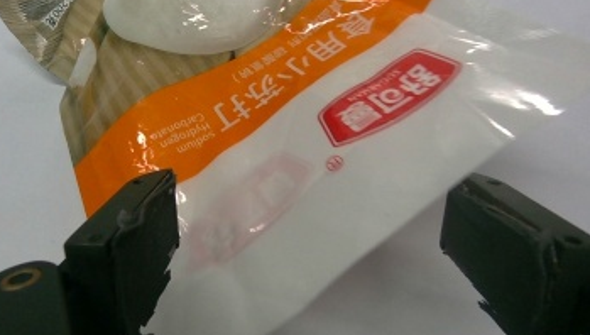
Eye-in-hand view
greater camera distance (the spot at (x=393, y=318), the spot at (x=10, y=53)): The spot at (x=10, y=53)
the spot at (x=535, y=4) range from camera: 180 mm
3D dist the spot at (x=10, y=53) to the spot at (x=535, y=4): 274 mm
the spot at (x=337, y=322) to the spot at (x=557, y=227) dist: 83 mm
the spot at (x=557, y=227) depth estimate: 69 mm
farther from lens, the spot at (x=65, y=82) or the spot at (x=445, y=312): The spot at (x=65, y=82)
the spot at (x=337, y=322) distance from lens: 131 mm
